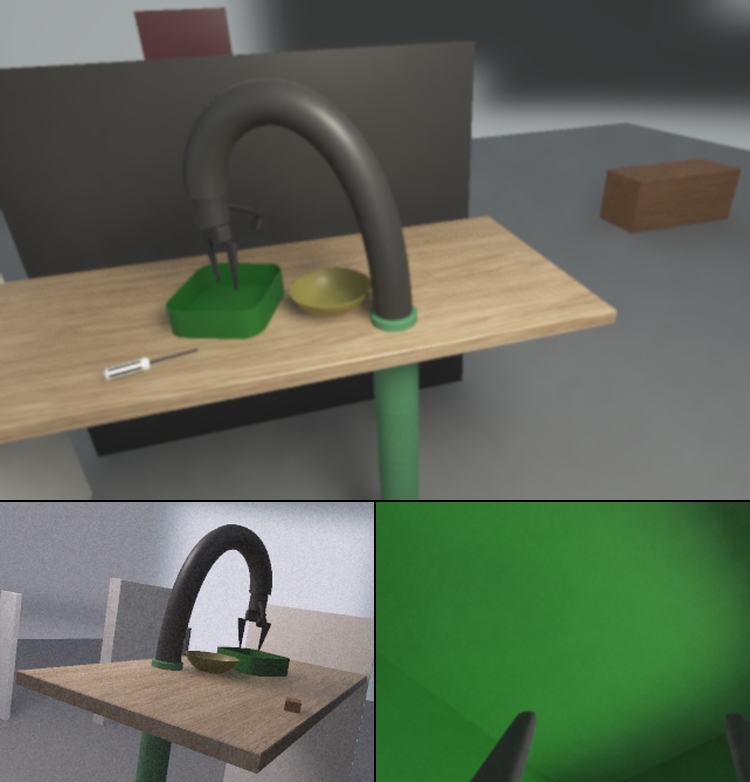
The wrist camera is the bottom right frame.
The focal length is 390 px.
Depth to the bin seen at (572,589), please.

161 mm

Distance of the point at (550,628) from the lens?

172 mm

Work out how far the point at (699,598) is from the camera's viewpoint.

155 mm

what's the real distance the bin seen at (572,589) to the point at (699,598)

52 mm

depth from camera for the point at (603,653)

176 mm

